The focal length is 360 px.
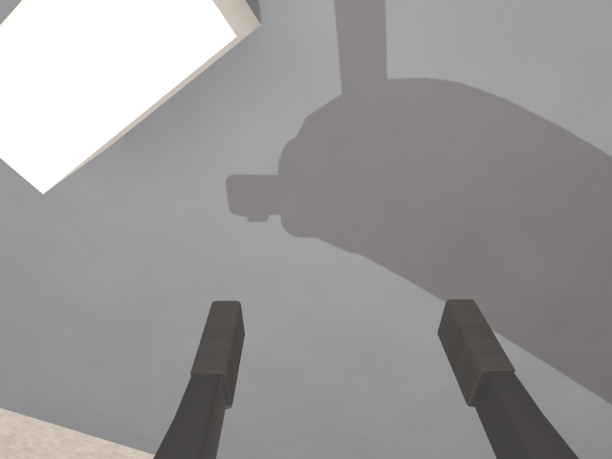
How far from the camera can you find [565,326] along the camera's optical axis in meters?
0.217

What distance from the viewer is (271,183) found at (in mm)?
169

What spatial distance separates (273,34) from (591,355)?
0.880 feet

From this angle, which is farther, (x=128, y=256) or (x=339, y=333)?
(x=339, y=333)

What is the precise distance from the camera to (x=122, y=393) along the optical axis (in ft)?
0.875

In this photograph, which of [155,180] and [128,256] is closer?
[155,180]

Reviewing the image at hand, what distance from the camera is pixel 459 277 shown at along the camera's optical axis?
198 millimetres

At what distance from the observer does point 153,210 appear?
0.179m

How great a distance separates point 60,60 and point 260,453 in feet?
1.066

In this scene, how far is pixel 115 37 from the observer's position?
3.64 inches

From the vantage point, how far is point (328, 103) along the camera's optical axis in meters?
0.149

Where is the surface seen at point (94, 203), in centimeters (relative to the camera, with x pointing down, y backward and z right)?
(-1.3, -17.8, -10.5)

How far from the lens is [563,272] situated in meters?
0.194

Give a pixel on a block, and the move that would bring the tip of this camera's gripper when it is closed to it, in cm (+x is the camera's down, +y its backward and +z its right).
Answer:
[99, 73], offset (-7.2, 2.1, -6.8)

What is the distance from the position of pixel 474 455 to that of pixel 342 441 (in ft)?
0.377

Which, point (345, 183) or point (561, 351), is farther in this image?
point (561, 351)

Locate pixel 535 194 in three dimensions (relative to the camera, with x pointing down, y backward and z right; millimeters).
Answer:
(-17, -169, 109)

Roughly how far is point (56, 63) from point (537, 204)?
0.647ft
